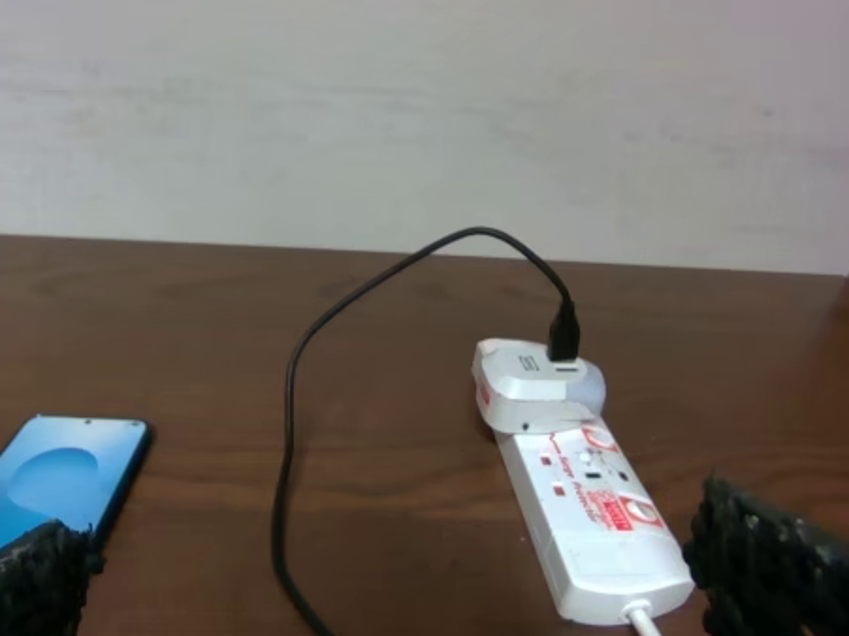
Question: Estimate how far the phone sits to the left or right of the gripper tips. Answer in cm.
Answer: 16.1 centimetres to the left

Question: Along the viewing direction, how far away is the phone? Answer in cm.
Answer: 32.0 centimetres

